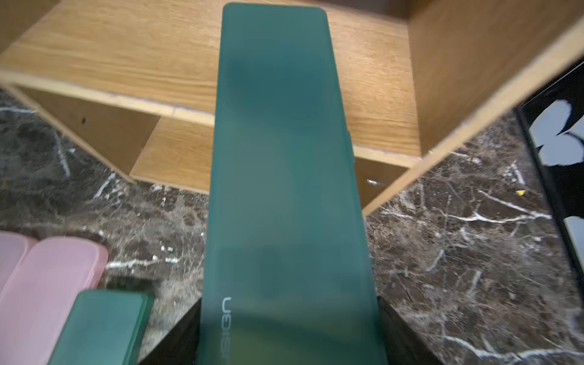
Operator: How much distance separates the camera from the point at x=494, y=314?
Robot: About 10.3 in.
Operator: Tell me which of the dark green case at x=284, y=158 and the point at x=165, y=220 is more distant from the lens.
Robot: The point at x=165, y=220 is further away.
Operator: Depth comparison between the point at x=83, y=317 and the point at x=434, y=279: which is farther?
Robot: the point at x=434, y=279
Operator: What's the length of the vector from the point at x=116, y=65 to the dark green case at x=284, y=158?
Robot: The distance is about 5.9 in.
